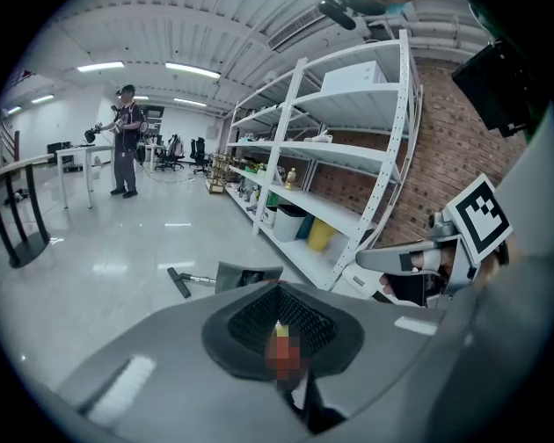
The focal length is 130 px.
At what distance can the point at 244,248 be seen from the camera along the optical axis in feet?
4.029

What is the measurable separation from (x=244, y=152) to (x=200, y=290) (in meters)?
3.284

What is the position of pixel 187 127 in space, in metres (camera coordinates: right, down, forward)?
(-3.875, -4.065, 4.332)

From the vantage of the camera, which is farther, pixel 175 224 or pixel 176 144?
pixel 176 144

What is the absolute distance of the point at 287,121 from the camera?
3.412 ft

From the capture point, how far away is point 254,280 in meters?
0.437

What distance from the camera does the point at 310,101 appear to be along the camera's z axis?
83.1 centimetres

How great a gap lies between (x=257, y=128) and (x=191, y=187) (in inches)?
70.26

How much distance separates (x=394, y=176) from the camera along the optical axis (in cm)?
68.8

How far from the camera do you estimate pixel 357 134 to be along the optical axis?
43.44 inches

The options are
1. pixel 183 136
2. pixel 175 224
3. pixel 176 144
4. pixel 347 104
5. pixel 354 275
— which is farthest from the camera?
pixel 183 136

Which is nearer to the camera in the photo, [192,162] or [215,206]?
[215,206]

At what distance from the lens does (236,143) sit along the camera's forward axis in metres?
2.009

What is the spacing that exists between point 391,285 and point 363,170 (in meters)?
1.203

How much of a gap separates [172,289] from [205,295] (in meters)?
0.213

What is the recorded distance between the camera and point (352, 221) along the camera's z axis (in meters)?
0.848

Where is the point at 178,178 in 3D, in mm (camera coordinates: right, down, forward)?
(-2455, -1061, 2769)

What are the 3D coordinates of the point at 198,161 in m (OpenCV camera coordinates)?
(-2.529, -1.934, 3.648)

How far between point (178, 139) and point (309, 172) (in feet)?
13.549

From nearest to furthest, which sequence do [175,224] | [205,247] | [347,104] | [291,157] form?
1. [347,104]
2. [205,247]
3. [175,224]
4. [291,157]

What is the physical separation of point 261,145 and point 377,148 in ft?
3.935

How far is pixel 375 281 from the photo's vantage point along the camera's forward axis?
24.59 inches

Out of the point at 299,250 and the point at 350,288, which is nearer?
the point at 350,288
